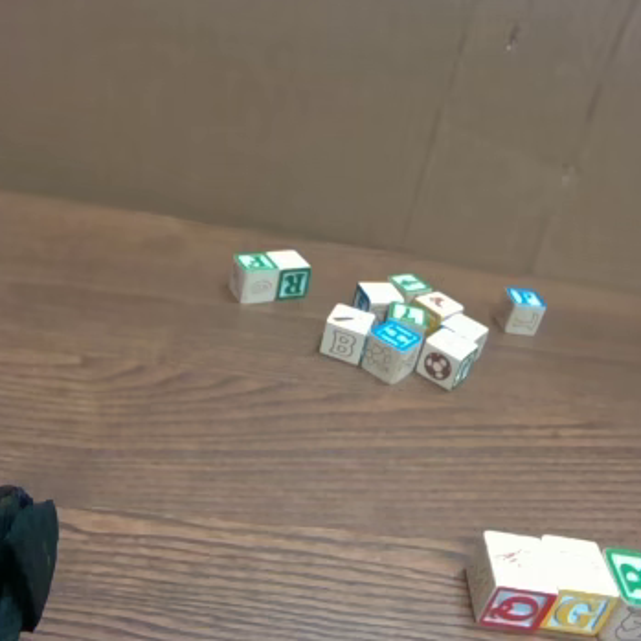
Side to side, the width of the whitish cube located at <447, 353> is about 3.6 cm.
As the crow flies, the whitish cube located at <447, 353> to the letter cube located at <349, 322> is 7.3 cm.
A gripper closing on the green-faced cube located at <256, 270> needs an opening of about 3.7 cm.
